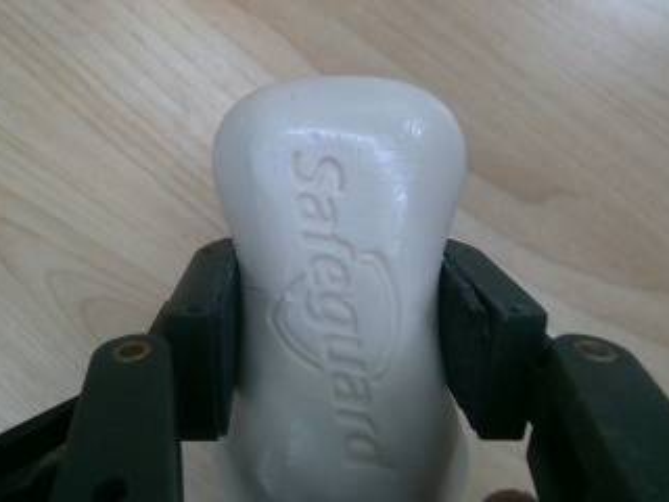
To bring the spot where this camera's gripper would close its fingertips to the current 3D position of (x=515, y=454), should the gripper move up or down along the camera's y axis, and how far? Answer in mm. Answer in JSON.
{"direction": "down", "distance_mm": 57}

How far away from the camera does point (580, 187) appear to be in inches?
6.43

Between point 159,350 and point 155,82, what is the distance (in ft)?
0.394

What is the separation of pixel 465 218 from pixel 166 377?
0.399ft

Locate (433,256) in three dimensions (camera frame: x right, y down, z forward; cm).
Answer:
(1.8, 0.1, 8.7)

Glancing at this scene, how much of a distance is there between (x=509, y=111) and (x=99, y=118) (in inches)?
5.61

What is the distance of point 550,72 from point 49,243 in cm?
18.4

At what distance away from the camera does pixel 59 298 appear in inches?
5.50

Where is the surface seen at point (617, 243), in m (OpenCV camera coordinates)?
(0.096, -0.002, 0.162)

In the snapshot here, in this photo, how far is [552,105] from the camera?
0.547ft

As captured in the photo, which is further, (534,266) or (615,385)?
(534,266)

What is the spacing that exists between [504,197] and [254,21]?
10.8cm

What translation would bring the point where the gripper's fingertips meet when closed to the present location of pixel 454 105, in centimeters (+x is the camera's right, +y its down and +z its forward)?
(4.2, -5.7, 5.0)

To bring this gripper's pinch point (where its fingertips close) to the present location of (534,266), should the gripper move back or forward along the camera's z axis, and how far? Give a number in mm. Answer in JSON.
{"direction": "forward", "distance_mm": 45}

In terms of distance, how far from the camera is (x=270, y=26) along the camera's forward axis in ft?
0.527

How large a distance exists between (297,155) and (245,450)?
0.180 ft

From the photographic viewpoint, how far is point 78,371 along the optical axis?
0.137 meters

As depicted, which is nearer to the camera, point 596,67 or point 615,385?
point 615,385

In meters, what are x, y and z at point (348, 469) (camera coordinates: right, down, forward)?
(0.002, 0.039, 0.081)

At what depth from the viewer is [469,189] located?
15.9 cm

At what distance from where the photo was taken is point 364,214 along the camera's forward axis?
81mm

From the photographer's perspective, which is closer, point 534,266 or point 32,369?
point 32,369

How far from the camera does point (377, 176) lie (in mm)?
80

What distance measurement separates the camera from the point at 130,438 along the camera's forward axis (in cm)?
5.0

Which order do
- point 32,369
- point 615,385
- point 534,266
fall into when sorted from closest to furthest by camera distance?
point 615,385, point 32,369, point 534,266

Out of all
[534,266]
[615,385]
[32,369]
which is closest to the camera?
[615,385]

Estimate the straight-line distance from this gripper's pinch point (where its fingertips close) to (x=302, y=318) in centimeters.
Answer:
3.2
